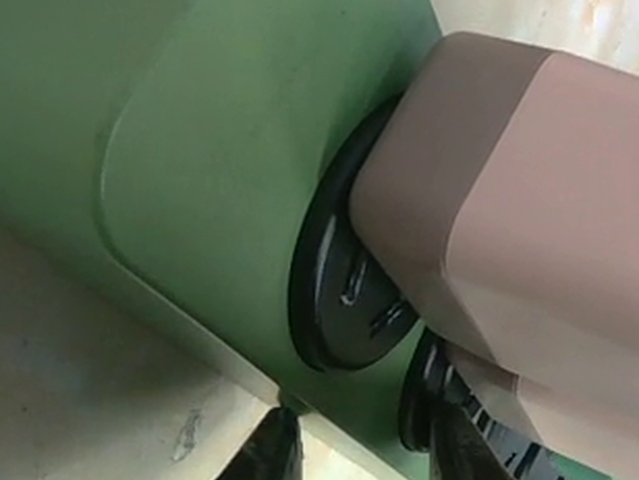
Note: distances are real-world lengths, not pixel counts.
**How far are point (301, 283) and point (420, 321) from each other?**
About 3.8 cm

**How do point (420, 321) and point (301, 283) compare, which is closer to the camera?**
Point (301, 283)

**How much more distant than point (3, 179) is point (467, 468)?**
About 2.9 cm

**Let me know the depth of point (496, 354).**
About 11.7 cm

